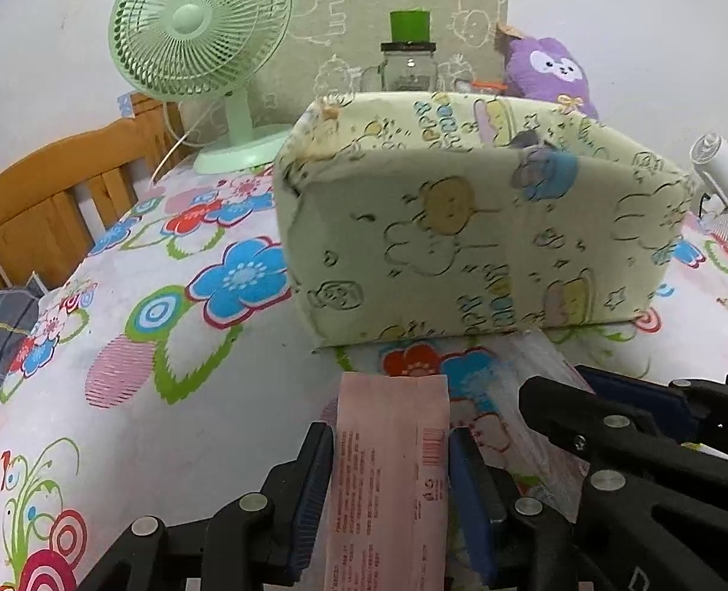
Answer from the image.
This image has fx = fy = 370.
Measured in 3D, the distance from the soft plastic pack at pixel <387, 495> to the purple plush toy at pixel <554, 69> is 59 centimeters.
Between the green lid at pixel <410, 26> and the soft plastic pack at pixel <387, 495>, the one that lies farther from the camera is the green lid.
The camera is separated from the purple plush toy at pixel <554, 69> by 43 centimeters.
